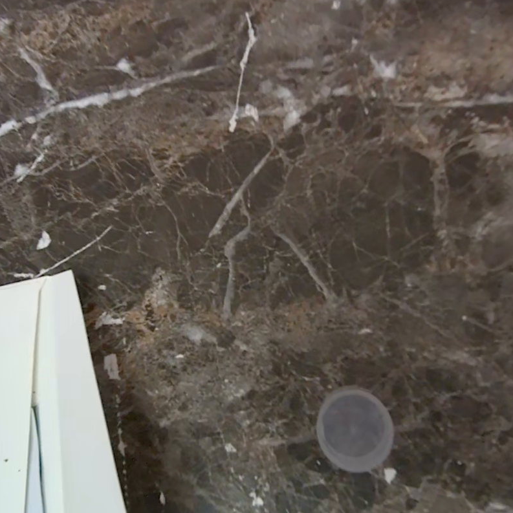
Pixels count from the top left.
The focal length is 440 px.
[request] Distance of the brown veined marble table at (432, 104) from the lens (centimetres)? Tell me briefly.
[reply] It's about 17.9 cm away.
[request] gripper aperture needed for the round translucent cap at (356, 428) (centimetres)? Tell me briefly.
[reply] Looks like 2.9 cm.
[request] How far is the brown veined marble table at (432, 104) away from the round translucent cap at (356, 428) (centimetres)? Tell me briefly.
[reply] Looks like 12.7 cm.
[request] What depth does the camera see the round translucent cap at (356, 428) at (centimetres)? Tell me briefly.
[reply] 16.6 cm.
